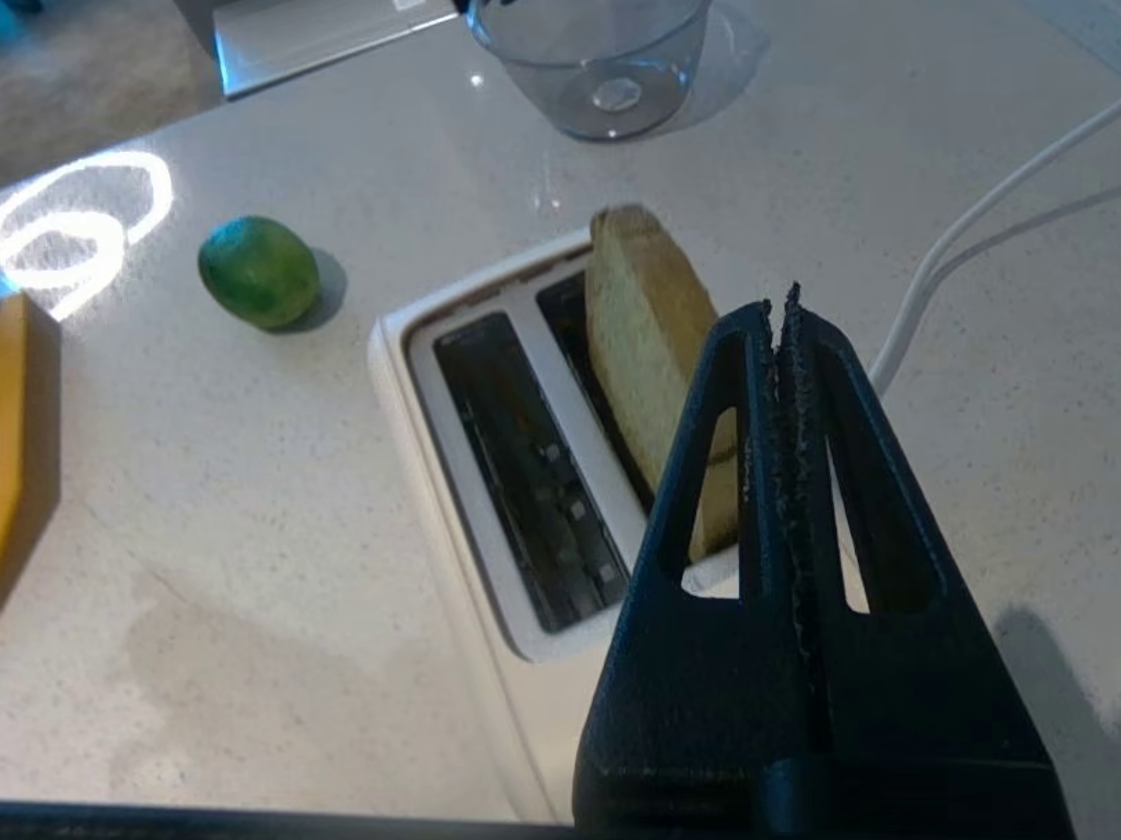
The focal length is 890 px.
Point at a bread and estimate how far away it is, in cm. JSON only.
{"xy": [648, 345], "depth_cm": 25.1}
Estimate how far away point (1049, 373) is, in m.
0.477
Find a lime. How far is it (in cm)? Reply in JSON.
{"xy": [258, 269], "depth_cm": 52.8}
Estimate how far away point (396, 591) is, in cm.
45.5
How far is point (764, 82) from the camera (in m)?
0.647
